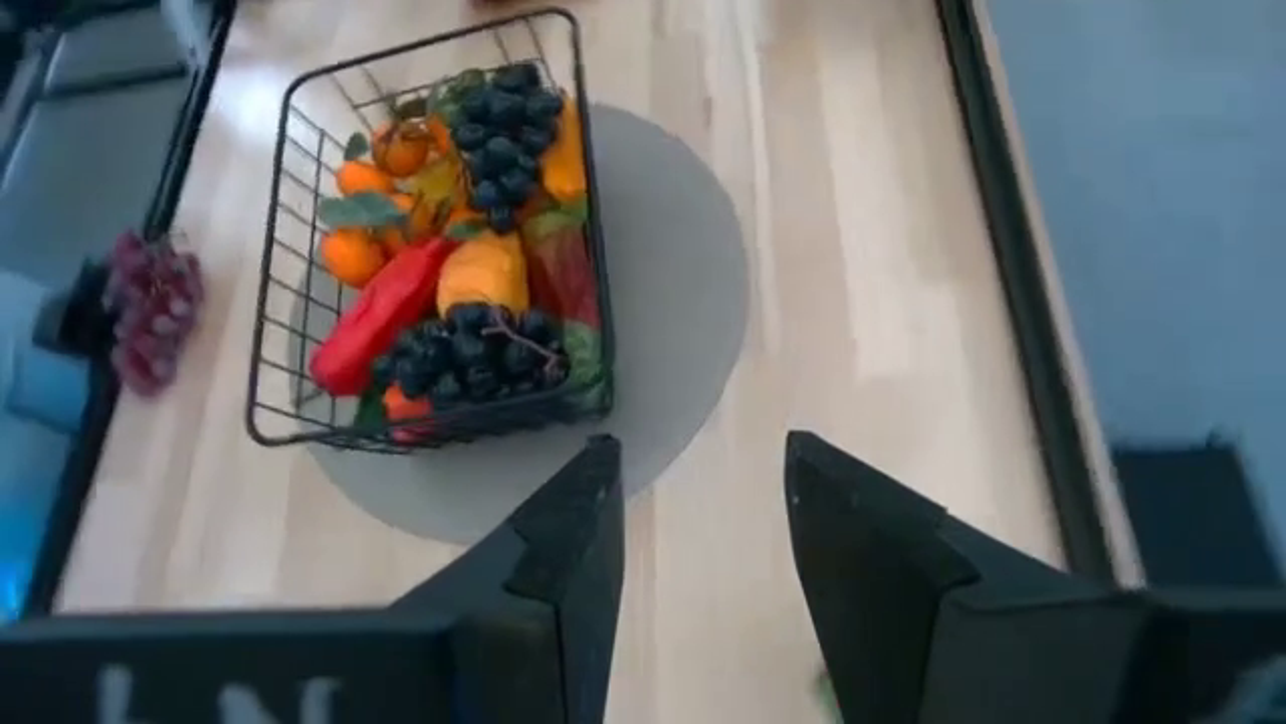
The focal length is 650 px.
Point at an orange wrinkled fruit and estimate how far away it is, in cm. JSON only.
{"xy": [354, 258], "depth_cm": 43.8}
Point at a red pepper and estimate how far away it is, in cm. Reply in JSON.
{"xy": [394, 300], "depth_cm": 43.1}
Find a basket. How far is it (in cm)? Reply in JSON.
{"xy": [332, 119], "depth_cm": 62.9}
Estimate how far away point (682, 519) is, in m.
0.43
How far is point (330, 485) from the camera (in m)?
0.49
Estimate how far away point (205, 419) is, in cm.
53.4
